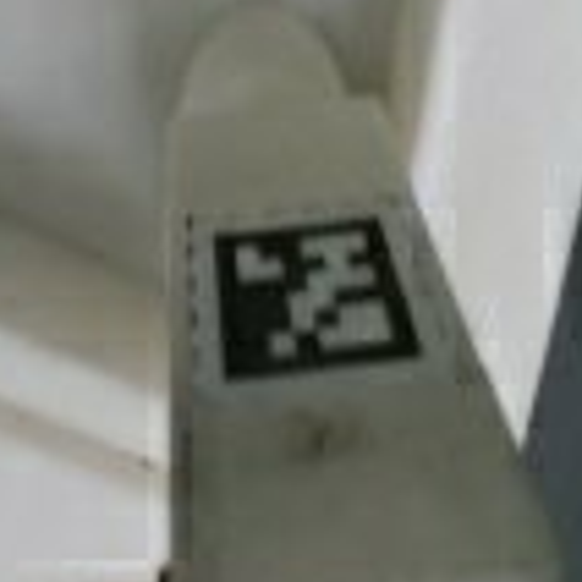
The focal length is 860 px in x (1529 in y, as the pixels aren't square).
(1) From pixel [74, 337], how far is pixel [150, 19] in m?
Solution: 0.034
(2) Where along the depth axis is pixel [134, 79], counting from the camera in m?
Solution: 0.152
(3) Can you tell me whether pixel [326, 161] or pixel [150, 19] is closer to the camera?
Solution: pixel [326, 161]
(4) What's the 3D distance pixel [409, 24] to pixel [431, 172] in m?
Solution: 0.022
(5) Find the distance between pixel [359, 35] and the camera. In m, please.
Solution: 0.153
